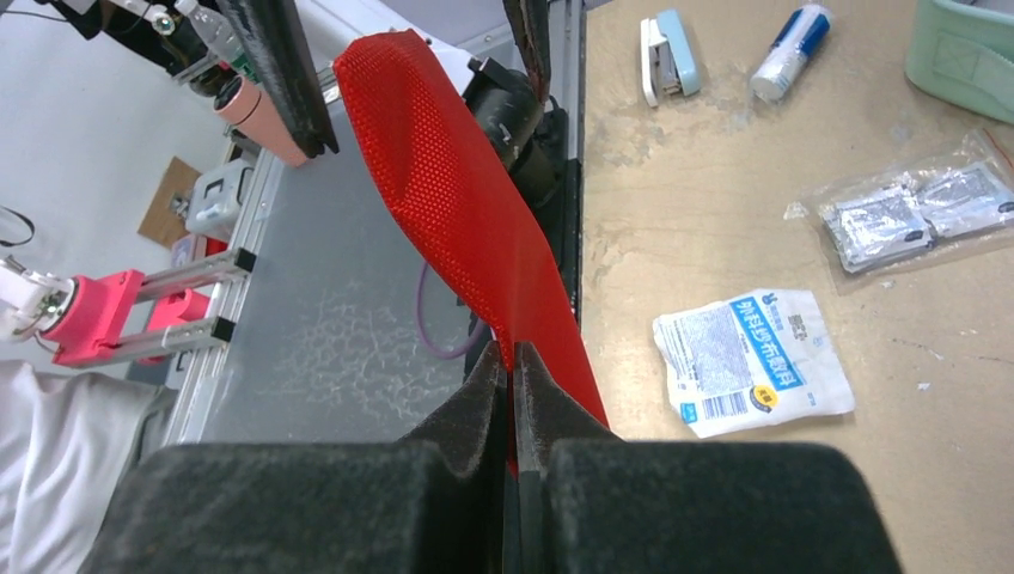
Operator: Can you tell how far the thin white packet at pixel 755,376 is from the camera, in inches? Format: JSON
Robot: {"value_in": 13.9}
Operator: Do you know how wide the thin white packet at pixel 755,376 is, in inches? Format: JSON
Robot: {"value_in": 4.3}
